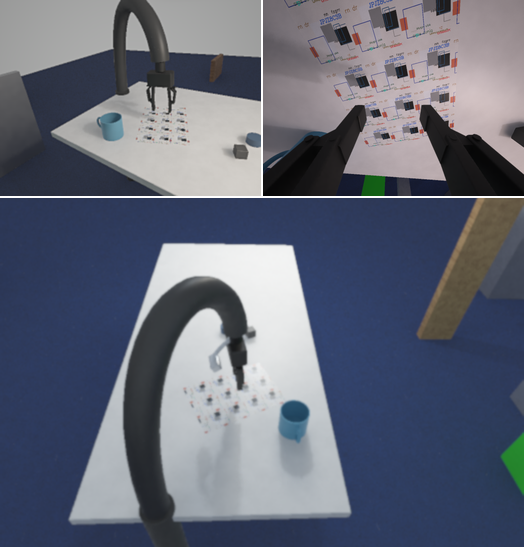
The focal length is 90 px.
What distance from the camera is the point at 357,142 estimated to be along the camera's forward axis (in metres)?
0.227

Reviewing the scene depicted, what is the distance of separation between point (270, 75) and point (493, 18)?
1.114 feet

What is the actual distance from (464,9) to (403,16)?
0.079 m

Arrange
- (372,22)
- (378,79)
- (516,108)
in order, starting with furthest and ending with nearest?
(516,108), (378,79), (372,22)

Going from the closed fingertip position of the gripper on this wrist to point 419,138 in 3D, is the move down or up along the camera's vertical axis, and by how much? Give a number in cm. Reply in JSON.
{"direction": "down", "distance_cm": 8.2}

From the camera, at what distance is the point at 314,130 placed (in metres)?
0.205

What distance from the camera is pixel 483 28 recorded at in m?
0.128

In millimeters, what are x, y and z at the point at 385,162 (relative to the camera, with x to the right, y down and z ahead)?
(-23, 185, 267)

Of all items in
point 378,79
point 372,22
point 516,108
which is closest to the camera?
point 372,22

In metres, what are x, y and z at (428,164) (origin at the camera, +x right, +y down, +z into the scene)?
(0.104, 0.194, 0.275)

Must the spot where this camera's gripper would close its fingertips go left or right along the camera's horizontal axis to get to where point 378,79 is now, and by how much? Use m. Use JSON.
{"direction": "left", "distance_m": 0.024}

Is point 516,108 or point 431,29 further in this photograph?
point 516,108

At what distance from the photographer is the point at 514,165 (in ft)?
0.947

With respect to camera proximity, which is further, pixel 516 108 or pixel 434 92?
pixel 516 108

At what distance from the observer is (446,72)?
0.155 metres

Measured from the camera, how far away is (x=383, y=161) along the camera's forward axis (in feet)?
0.871

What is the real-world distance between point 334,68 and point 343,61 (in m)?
0.020

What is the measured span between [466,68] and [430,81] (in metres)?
0.059

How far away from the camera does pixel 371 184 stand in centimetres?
114.6

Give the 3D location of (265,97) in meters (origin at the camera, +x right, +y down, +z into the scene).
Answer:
(-0.230, -0.001, 0.168)

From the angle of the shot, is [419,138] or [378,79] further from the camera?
[419,138]

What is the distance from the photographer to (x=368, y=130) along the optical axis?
0.209 metres

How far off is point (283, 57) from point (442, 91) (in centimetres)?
25.9

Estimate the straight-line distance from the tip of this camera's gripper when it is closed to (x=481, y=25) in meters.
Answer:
0.167

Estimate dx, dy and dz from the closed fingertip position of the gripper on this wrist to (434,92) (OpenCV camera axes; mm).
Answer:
(75, -26, 64)

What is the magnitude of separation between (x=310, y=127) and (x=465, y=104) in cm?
32.5

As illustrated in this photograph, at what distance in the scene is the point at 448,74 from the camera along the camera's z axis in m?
0.156
